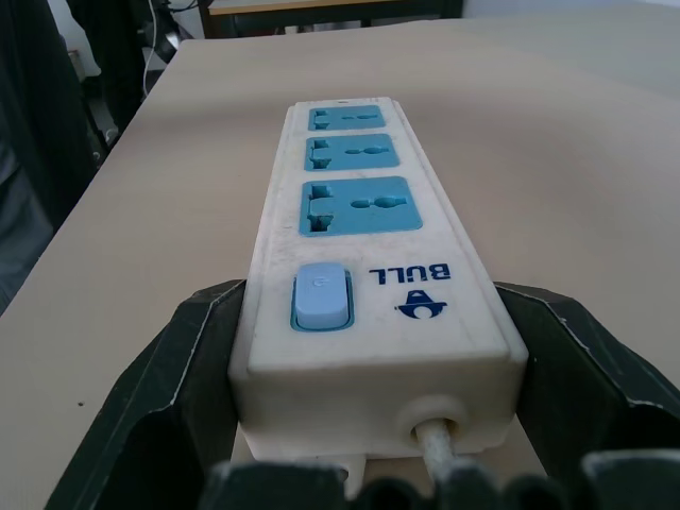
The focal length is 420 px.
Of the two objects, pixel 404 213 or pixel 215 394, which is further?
pixel 404 213

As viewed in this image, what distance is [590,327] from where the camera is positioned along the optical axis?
0.067m

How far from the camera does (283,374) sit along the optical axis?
2.89 inches

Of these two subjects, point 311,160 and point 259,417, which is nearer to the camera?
point 259,417

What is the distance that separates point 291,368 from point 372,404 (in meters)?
0.017

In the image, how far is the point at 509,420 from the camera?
0.082 metres

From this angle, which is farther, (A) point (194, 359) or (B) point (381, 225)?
(B) point (381, 225)

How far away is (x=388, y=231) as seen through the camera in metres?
0.108

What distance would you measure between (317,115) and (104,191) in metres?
0.124

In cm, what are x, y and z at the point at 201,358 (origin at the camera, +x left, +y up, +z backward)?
(2.1, -1.6, -6.5)

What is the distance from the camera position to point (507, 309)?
85mm

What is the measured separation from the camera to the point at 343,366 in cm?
7.3

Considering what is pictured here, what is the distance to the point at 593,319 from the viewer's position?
0.069 metres

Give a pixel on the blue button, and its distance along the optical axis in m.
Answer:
(320, 296), 0.083 m

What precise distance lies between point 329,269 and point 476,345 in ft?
0.109

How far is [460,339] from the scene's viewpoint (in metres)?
0.075

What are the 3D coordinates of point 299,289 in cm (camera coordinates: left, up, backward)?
(0.7, -0.7, -8.5)

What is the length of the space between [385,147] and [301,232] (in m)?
0.065
